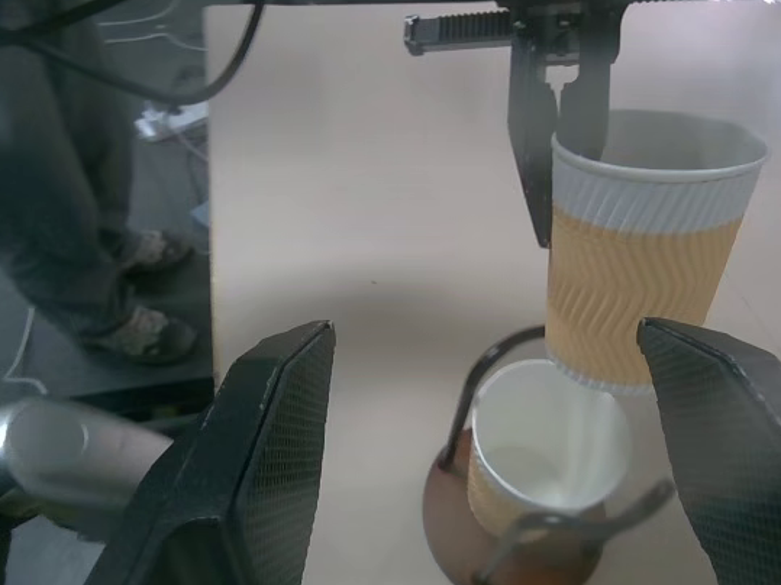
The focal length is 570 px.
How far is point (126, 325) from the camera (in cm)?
107.4
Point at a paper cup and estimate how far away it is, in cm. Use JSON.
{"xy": [648, 216], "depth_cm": 17.2}
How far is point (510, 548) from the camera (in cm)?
28.6
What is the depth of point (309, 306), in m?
0.403
